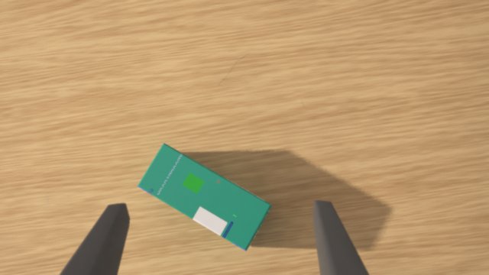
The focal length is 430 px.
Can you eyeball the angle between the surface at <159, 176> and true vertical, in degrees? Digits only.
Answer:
90
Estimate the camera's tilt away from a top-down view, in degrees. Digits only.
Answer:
11
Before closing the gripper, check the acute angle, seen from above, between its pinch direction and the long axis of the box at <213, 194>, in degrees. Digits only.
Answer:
31
